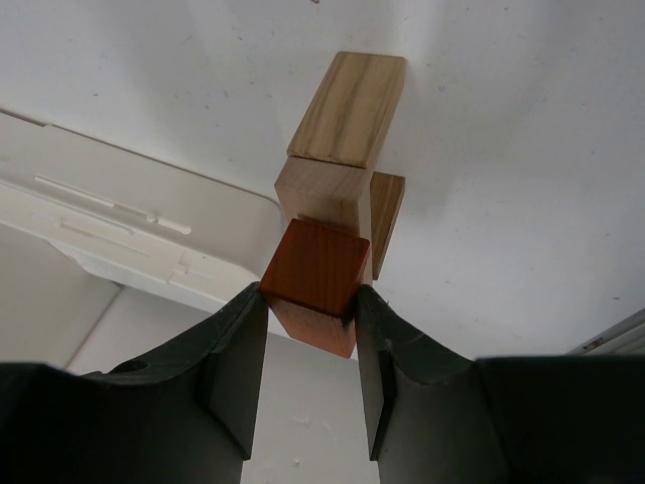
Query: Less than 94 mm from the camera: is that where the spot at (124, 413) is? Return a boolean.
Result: true
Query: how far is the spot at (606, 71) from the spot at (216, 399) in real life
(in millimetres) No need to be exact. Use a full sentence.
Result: As the crow flies, the spot at (216, 399) to the spot at (606, 71) is 163 mm.
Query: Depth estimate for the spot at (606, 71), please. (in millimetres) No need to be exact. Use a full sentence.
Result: The estimated depth of the spot at (606, 71) from the camera is 137 mm.
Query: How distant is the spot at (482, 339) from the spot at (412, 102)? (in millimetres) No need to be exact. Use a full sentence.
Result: The actual distance between the spot at (412, 102) and the spot at (482, 339) is close to 275 mm.
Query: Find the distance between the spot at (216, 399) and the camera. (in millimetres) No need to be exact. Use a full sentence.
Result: The z-distance from the camera to the spot at (216, 399) is 79 mm.
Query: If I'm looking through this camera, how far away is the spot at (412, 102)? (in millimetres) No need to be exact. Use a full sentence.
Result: Looking through the camera, the spot at (412, 102) is about 175 mm away.
